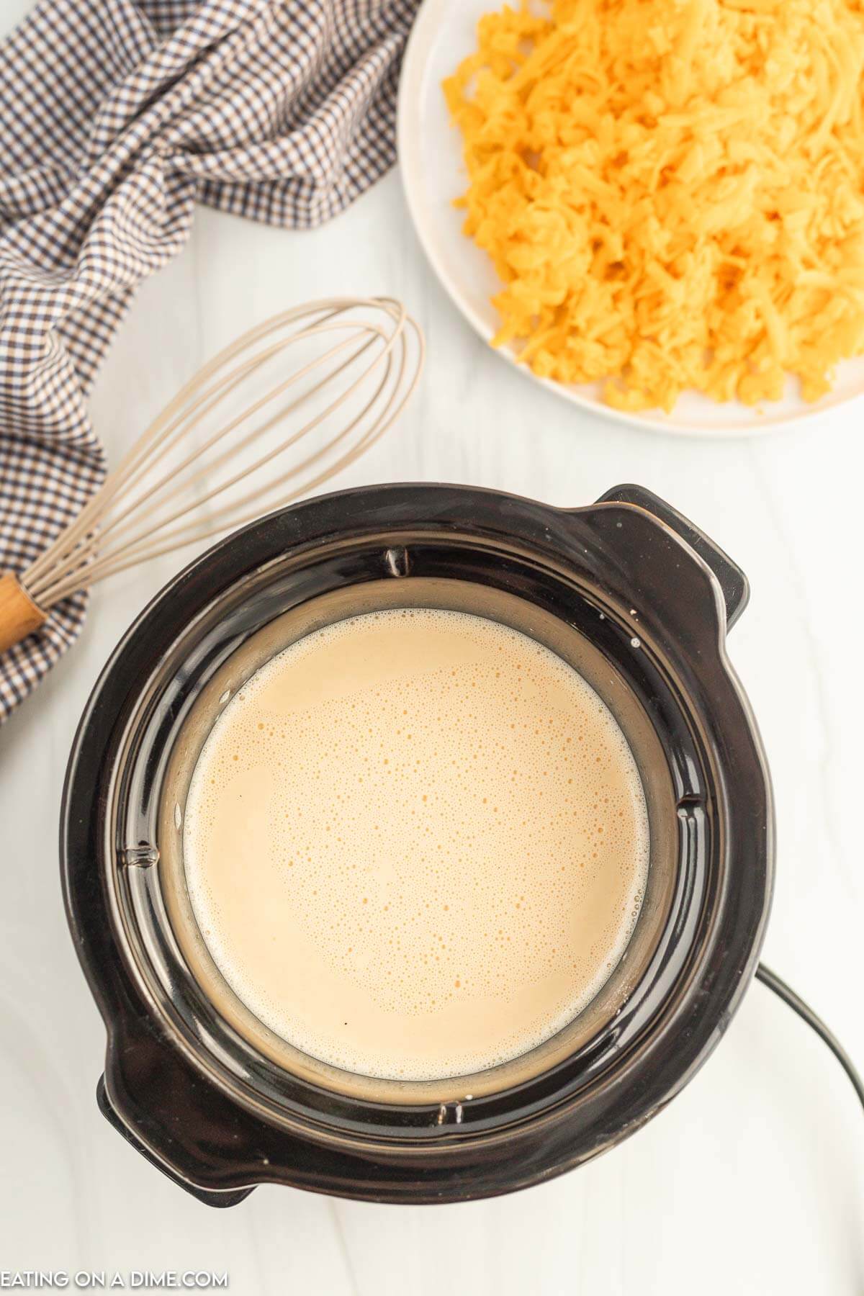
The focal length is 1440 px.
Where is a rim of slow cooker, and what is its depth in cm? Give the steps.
Location: (502, 528)
Edge pixels: (129, 631), (750, 968)
Size in the image = √((750 - 129)² + (968 - 631)²) = 707 px
Physical size ≈ 24.8 cm
Depth = focal length × physical size / size in the image = 1440 × 24.8 / 707 = 50.5 cm
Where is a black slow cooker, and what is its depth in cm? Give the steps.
Location: (672, 734)
Edge pixels: (154, 1164), (683, 521)
Size in the image = √((683 - 154)² + (1164 - 521)²) = 833 px
Physical size ≈ 29.4 cm
Depth = focal length × physical size / size in the image = 1440 × 29.4 / 833 = 50.8 cm
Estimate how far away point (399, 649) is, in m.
0.585
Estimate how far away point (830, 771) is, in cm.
63.2
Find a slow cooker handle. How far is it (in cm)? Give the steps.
Location: (696, 542)
Edge pixels: (626, 484), (747, 599)
Size in the image = √((747 - 626)² + (599 - 484)²) = 167 px
Physical size ≈ 5.9 cm
Depth = focal length × physical size / size in the image = 1440 × 5.9 / 167 = 50.9 cm
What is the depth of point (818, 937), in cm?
62.6
